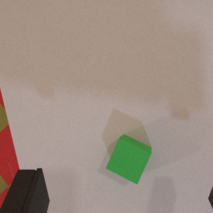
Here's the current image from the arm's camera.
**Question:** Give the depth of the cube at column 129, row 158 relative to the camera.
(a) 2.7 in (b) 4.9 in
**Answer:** b

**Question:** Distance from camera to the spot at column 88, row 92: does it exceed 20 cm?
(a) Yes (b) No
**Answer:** b

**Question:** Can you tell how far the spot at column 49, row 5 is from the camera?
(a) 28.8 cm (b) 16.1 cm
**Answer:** b

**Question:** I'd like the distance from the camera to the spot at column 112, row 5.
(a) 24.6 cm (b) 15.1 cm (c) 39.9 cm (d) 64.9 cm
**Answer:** b

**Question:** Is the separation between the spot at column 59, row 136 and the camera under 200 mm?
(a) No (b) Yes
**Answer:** b

